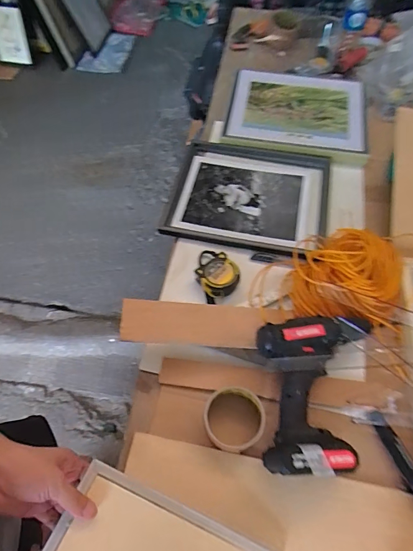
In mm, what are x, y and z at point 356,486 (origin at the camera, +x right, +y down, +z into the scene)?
(204, 286, 492)

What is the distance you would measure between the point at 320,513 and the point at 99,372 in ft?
3.413

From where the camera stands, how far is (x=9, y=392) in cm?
131.0

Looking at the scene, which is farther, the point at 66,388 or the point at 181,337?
the point at 66,388

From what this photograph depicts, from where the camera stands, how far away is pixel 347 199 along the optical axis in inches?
29.26

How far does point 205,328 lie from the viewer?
0.551m

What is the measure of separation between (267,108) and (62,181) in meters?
1.301

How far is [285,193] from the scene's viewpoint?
758mm

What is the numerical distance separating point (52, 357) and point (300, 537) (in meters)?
1.164

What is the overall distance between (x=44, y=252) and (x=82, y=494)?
56.25 inches

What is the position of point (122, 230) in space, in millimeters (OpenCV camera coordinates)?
(-394, -211, 1692)

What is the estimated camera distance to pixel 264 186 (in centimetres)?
76.6

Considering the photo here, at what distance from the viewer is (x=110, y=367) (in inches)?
53.35

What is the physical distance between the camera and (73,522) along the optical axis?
40.0 cm

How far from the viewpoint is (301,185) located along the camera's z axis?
767 millimetres

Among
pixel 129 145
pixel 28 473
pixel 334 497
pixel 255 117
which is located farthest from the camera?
pixel 129 145

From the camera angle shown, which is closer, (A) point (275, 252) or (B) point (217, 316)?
(B) point (217, 316)

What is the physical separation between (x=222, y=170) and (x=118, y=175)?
120.8 cm

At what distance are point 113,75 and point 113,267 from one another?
60.16 inches

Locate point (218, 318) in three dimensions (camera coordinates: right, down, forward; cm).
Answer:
(1.9, 6.6, 55.3)

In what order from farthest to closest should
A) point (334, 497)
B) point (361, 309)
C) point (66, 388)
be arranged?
point (66, 388) > point (361, 309) > point (334, 497)

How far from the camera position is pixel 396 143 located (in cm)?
71.8

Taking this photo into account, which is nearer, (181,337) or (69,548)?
(69,548)
